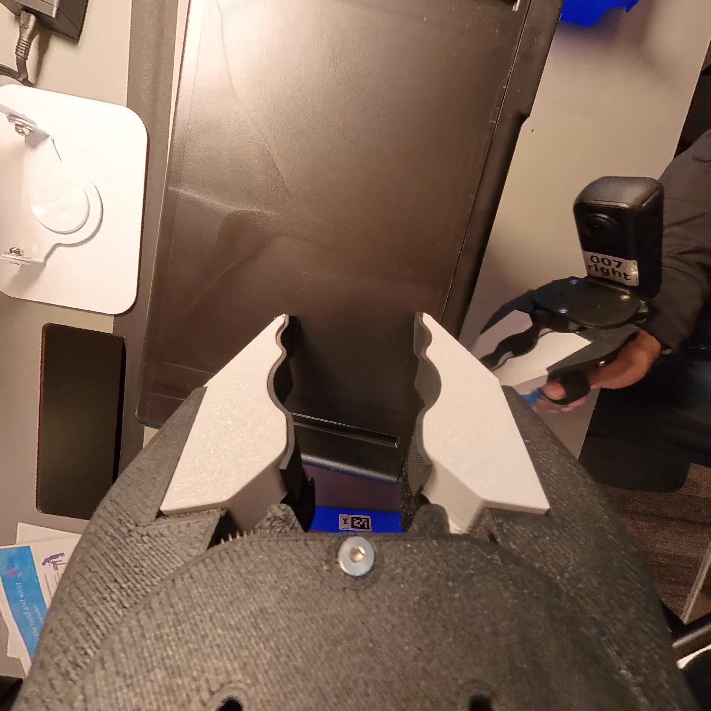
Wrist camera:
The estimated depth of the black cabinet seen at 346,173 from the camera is 5.5 inches.
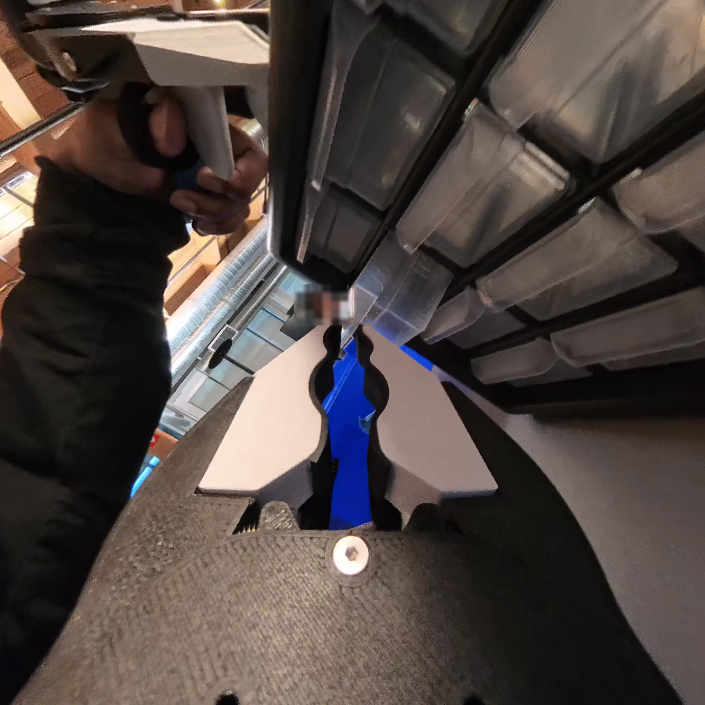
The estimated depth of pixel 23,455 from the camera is 7.1 inches.
